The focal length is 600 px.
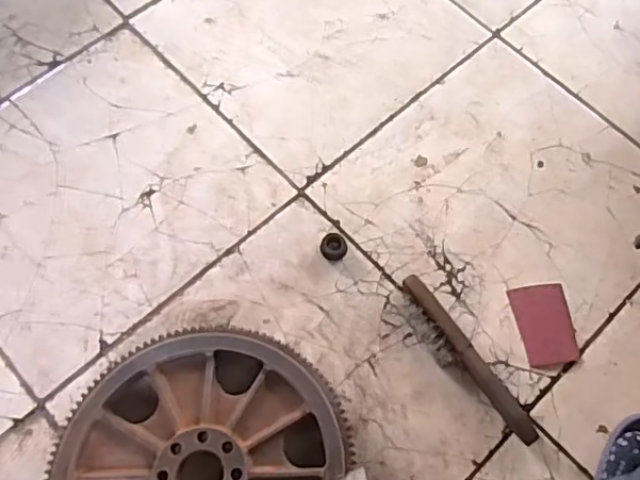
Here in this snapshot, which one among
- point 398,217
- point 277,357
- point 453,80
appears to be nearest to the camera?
point 277,357

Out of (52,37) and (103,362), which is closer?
(103,362)

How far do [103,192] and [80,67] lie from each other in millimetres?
219

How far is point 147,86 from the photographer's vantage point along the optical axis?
90.1cm

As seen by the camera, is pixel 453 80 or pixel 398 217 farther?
pixel 453 80

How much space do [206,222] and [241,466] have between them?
0.32 metres

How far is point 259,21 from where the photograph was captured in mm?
939

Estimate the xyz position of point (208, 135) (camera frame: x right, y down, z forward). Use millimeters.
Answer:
(-156, -147, 861)

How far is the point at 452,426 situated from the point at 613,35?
0.66 metres

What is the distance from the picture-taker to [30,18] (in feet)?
3.14

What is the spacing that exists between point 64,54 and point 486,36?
0.64 meters

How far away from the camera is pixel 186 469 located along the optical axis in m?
0.66

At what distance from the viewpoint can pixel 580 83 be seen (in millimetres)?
867

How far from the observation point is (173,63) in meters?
0.91

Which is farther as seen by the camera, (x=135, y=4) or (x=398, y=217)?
(x=135, y=4)

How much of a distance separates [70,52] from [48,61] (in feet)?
0.11

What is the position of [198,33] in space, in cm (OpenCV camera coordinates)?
(-18.2, -31.3, 93.1)

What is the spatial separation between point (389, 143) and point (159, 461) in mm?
496

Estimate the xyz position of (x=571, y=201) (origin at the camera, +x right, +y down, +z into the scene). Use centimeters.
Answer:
(34.6, -5.3, 79.4)

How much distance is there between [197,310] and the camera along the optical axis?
76.2 cm

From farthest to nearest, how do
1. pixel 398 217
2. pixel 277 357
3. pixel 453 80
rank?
1. pixel 453 80
2. pixel 398 217
3. pixel 277 357

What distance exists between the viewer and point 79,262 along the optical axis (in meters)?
0.80

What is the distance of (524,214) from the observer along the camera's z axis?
788mm
